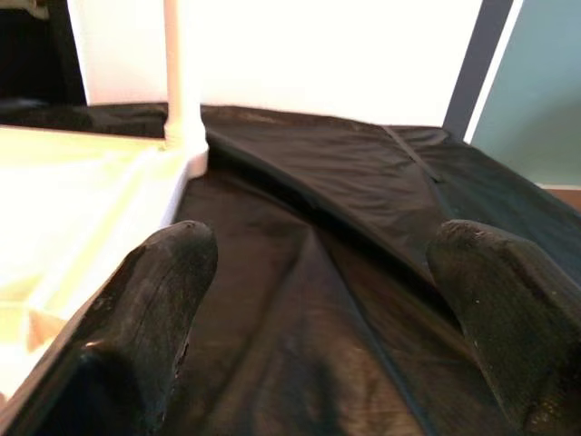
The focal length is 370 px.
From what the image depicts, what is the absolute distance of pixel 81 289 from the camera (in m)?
0.23

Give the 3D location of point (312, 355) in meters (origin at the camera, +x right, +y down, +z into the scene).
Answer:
(0.012, 0.087, 0.232)

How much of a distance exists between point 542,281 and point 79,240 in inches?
12.15

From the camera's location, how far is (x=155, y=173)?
1.335 feet

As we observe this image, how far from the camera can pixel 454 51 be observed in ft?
2.44

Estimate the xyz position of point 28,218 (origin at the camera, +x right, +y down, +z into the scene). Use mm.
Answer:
(-229, 0, 312)

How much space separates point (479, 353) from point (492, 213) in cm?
42.1

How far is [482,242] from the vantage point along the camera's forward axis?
0.08m

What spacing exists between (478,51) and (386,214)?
1.801 ft

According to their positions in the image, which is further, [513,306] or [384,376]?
[384,376]

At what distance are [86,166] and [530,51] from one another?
904 mm

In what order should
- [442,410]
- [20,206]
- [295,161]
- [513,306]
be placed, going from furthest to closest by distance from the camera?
[295,161], [20,206], [442,410], [513,306]

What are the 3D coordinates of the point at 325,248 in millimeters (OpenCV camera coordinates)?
(28, 28, 338)

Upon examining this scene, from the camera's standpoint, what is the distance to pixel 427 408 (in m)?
0.22

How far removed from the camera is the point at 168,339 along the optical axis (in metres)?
0.07

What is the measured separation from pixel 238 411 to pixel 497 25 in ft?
2.81

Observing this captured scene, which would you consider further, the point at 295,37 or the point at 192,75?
the point at 295,37

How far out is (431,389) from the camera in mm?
231

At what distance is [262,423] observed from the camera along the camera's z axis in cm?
19.2

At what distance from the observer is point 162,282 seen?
0.226 ft

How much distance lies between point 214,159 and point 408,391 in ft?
1.15

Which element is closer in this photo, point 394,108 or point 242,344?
point 242,344

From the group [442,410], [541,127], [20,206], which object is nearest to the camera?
[442,410]
